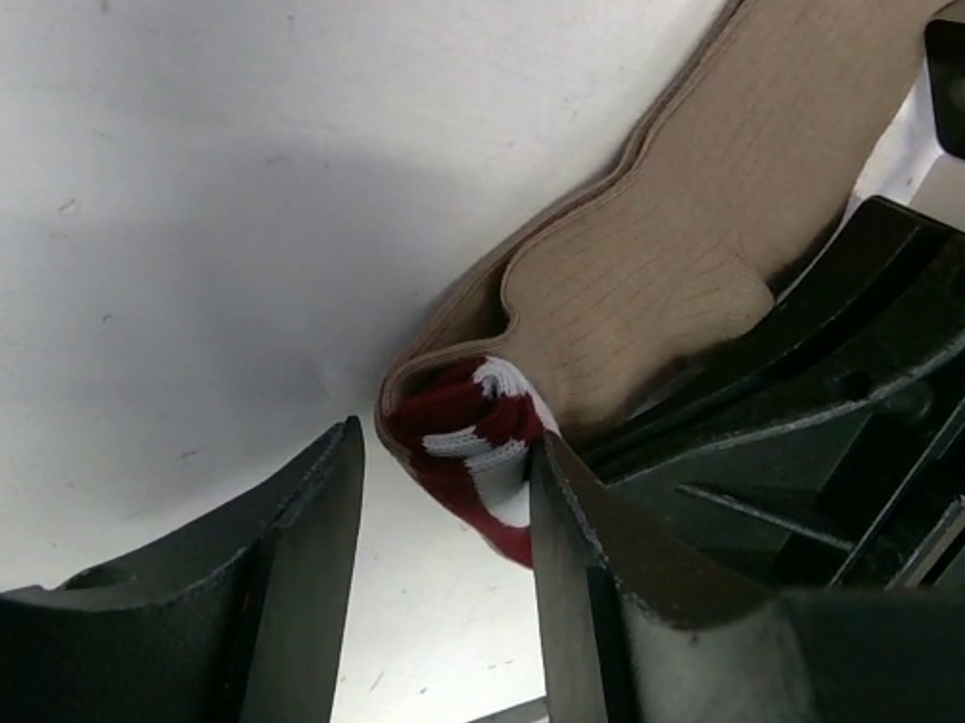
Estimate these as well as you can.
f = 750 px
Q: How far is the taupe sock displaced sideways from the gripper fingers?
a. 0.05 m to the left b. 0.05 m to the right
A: b
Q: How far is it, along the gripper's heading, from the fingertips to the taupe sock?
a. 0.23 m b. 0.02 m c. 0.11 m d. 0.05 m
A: d
